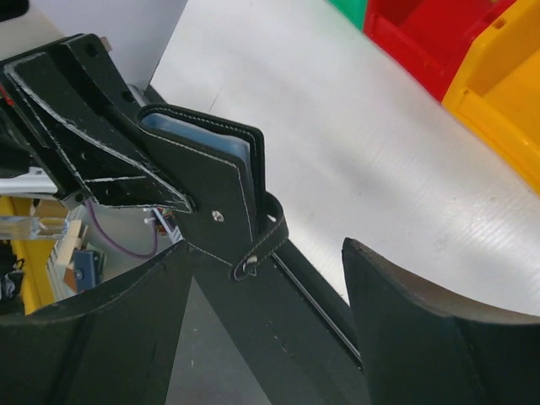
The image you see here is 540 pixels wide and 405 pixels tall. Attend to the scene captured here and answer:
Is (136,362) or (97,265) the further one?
(97,265)

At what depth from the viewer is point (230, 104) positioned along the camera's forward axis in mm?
506

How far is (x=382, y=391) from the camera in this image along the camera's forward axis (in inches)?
3.89

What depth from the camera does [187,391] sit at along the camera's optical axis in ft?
1.654

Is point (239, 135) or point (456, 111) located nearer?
point (239, 135)

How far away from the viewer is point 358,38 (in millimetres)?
381

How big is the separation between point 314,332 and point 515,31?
1.095 feet

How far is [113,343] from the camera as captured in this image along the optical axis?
7.4 centimetres

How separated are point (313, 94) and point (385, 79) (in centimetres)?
9.1

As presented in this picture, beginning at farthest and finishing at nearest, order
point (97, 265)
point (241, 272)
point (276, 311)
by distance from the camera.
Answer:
point (97, 265) > point (276, 311) > point (241, 272)

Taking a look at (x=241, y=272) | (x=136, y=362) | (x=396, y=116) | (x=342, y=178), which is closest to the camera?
(x=136, y=362)

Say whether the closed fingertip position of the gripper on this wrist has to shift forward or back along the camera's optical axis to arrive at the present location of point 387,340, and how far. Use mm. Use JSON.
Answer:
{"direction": "back", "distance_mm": 55}

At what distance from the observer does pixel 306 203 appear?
406mm

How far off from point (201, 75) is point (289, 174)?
0.266 m

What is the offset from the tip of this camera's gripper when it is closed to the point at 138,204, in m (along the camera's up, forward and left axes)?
(0.019, 0.072, 0.088)

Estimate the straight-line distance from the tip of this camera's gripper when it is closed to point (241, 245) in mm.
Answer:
53

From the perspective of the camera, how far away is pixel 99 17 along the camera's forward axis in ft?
2.011

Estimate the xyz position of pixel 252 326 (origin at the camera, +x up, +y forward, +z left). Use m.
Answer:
(-0.158, 0.435, 0.024)

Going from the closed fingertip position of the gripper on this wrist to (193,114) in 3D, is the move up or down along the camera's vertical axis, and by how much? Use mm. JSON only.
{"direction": "up", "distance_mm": 66}

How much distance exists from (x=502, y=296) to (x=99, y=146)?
32.9cm

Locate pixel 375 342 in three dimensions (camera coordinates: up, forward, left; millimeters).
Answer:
(-43, 104, -34)

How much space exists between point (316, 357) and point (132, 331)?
335mm

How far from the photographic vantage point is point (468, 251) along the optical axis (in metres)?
0.295

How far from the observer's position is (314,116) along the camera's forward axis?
410 millimetres

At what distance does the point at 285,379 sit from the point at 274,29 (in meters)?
0.465

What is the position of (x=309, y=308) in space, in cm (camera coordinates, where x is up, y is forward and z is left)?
(-12.0, 38.9, -4.5)

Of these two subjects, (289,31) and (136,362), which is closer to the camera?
(136,362)
